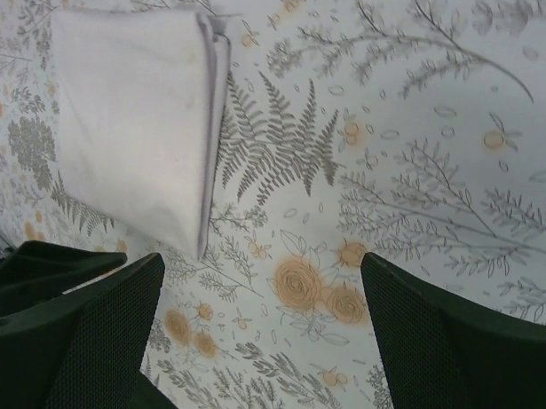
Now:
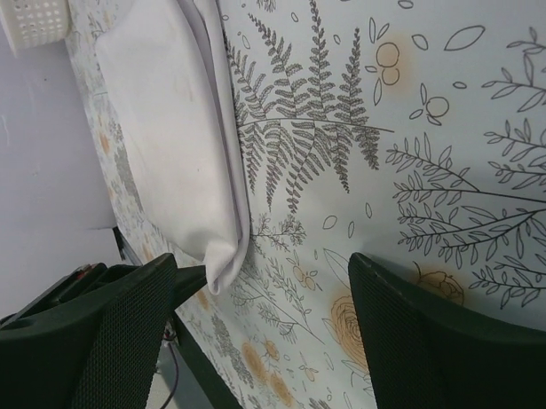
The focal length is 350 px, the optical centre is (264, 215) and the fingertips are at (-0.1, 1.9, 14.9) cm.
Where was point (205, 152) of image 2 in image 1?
[192, 150]
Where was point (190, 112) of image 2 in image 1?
[183, 116]
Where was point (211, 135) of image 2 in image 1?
[203, 139]
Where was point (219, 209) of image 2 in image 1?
[195, 196]
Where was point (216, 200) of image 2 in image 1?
[193, 189]
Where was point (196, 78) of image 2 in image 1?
[204, 96]
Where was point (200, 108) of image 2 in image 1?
[198, 117]
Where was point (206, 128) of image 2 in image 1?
[199, 133]
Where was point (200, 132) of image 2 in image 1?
[190, 135]
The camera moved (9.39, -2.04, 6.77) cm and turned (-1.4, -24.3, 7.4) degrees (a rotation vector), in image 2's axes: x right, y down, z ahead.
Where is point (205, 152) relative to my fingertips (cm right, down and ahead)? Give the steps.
In image 1: (192, 150)
Lens distortion: small
With the camera's turn undone = (192, 150) rotated by (1.4, 24.3, -7.4) degrees = (334, 141)
Disparity in x = 334 − 205 = 129 px
Pixels from centre = 334 − 264 = 70 px
Depth = (focal length × move right − pixels from centre × move ahead) / disparity = (350 × 9.39 − 70 × 6.77) / 129 = (3286.5 − 473.9) / 129 = 2812.6 / 129 = 21.8 cm
Right of the camera = (x − centre x) × depth / focal length = (205 − 264) × 21.8 / 350 = -3.7 cm
Down from the camera = (y − centre y) × depth / focal length = (152 − 215) × 21.8 / 350 = -3.9 cm
Offset = (right, down, depth) − fingertips = (-3.7, -3.9, 21.8) − (-0.1, 1.9, 14.9) = (-3.6, -5.8, 6.9) cm
Would the fingertips close on that exact spot? no
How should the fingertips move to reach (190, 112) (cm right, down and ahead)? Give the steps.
In image 1: (183, 116)
Lens distortion: small
With the camera's turn undone = (183, 116) rotated by (1.4, 24.3, -7.4) degrees = (321, 110)
Disparity in x = 321 − 190 = 131 px
Pixels from centre = 321 − 264 = 57 px
Depth = (focal length × move right − pixels from centre × move ahead) / disparity = (350 × 9.39 − 57 × 6.77) / 131 = (3286.5 − 385.89) / 131 = 2900.61 / 131 = 22.1 cm
Right of the camera = (x − centre x) × depth / focal length = (190 − 264) × 22.1 / 350 = -4.7 cm
Down from the camera = (y − centre y) × depth / focal length = (112 − 215) × 22.1 / 350 = -6.5 cm
Offset = (right, down, depth) − fingertips = (-4.7, -6.5, 22.1) − (-0.1, 1.9, 14.9) = (-4.6, -8.4, 7.2) cm
Would the fingertips close on that exact spot? no
